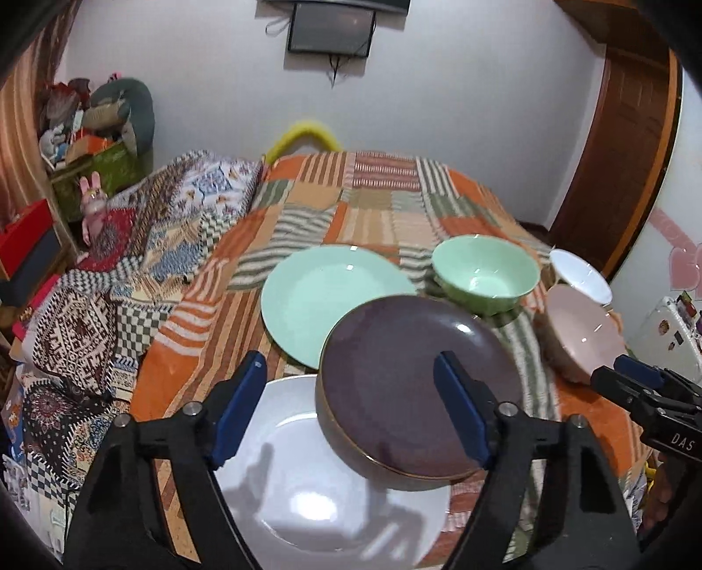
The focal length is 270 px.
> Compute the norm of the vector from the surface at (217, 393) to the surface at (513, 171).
Looks like 85.0 inches.
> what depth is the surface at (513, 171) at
The surface at (513, 171) sits about 63.4 inches away.
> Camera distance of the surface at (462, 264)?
It's 14.2 inches away.
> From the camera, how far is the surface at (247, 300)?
That's 12.7 inches.
